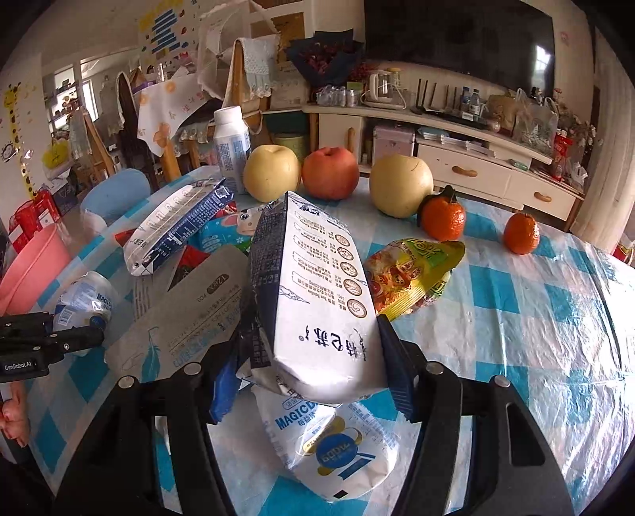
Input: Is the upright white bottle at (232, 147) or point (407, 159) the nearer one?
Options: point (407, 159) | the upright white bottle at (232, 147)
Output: point (407, 159)
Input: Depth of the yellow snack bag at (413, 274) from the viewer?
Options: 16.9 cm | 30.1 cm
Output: 16.9 cm
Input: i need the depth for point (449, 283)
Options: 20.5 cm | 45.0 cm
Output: 20.5 cm
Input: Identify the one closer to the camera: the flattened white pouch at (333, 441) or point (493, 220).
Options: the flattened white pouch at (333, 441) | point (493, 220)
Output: the flattened white pouch at (333, 441)
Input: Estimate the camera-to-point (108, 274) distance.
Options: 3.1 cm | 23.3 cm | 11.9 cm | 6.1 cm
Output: 23.3 cm
